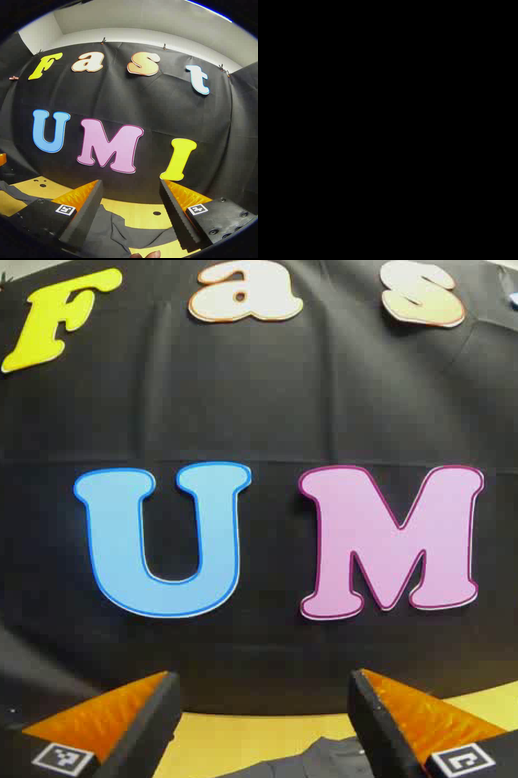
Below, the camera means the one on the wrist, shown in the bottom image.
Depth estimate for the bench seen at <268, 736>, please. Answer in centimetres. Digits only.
60.7
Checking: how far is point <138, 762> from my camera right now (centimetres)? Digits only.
7.7
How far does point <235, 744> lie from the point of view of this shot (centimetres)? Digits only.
58.2
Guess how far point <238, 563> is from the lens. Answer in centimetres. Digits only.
60.4
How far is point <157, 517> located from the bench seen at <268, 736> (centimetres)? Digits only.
55.9
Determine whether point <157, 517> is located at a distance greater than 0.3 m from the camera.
Yes.
